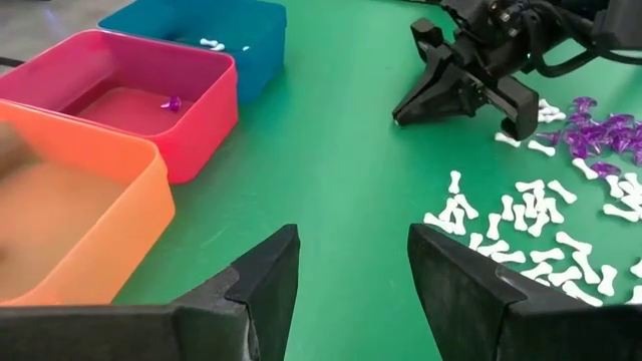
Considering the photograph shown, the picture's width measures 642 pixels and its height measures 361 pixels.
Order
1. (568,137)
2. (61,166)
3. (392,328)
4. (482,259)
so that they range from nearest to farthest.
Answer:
(482,259) < (392,328) < (61,166) < (568,137)

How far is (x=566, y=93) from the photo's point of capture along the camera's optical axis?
402mm

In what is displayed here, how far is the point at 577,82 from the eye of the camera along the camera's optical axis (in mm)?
419

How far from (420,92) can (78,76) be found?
1.212 feet

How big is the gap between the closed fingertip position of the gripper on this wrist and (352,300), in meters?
0.14

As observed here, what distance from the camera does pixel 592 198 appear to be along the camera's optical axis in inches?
11.63

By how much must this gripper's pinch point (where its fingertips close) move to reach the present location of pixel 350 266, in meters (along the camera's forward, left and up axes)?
(0.142, -0.011, -0.045)

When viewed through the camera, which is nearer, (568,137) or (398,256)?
(398,256)

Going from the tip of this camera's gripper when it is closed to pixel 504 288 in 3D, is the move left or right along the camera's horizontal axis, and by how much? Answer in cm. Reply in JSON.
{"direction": "right", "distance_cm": 2.6}

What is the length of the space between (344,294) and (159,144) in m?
0.18

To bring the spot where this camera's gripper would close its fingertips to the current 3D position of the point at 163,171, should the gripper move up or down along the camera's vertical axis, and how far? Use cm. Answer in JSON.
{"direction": "up", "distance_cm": 2.8}

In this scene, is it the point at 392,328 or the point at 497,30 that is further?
the point at 497,30

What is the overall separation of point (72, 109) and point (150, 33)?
0.14 m

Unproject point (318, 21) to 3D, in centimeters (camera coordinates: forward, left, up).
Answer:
(52.5, 0.9, 26.3)

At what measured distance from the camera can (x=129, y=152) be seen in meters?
0.25

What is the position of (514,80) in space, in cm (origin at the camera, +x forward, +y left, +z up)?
(29.7, -17.5, 9.5)

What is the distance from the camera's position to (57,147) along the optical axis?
0.28m

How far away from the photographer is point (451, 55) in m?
0.34

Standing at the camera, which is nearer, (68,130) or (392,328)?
(392,328)

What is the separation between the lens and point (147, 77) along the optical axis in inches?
14.55

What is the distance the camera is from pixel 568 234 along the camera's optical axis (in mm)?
270

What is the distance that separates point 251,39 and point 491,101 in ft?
1.00

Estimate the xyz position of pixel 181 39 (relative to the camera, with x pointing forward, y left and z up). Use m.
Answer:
(0.457, 0.203, 0.204)

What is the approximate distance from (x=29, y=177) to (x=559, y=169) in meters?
0.51

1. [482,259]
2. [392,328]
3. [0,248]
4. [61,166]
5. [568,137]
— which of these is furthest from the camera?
[568,137]

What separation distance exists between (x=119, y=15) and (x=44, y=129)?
0.18 meters

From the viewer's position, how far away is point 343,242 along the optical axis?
0.27m
